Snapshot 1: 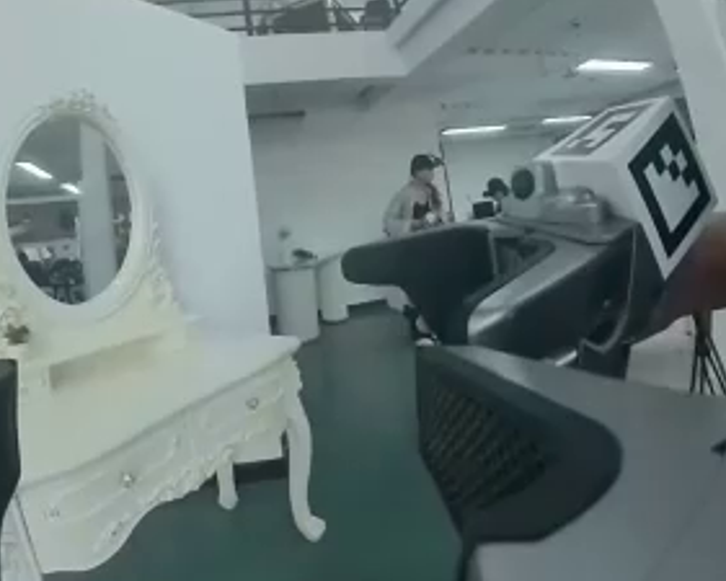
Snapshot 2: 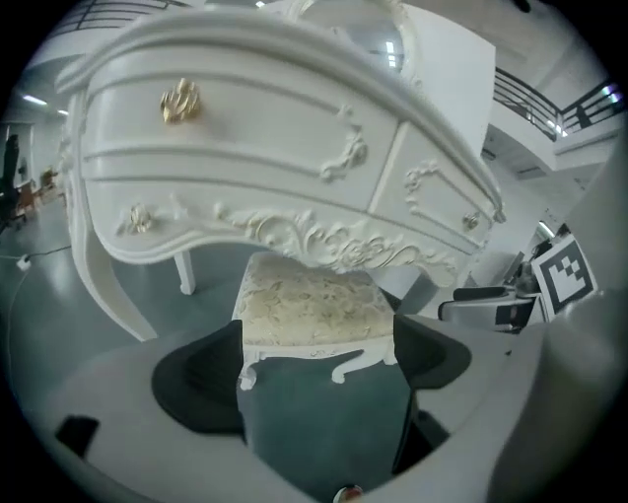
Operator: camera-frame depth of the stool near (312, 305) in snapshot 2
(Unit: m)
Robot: 0.28
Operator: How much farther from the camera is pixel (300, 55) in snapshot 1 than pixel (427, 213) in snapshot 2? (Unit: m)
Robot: 2.67
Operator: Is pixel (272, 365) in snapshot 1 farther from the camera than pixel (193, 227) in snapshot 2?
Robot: yes
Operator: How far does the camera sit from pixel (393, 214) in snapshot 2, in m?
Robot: 0.18
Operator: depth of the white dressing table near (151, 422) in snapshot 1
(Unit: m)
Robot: 0.73
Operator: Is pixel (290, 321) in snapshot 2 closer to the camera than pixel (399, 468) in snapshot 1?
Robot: yes
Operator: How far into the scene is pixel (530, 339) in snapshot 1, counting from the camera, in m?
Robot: 0.14
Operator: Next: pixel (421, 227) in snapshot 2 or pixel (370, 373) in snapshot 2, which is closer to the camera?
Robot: pixel (421, 227) in snapshot 2
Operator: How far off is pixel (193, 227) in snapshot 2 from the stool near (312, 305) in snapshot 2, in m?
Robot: 0.24
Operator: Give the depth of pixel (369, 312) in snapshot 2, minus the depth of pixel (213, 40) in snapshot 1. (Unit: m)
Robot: -1.08
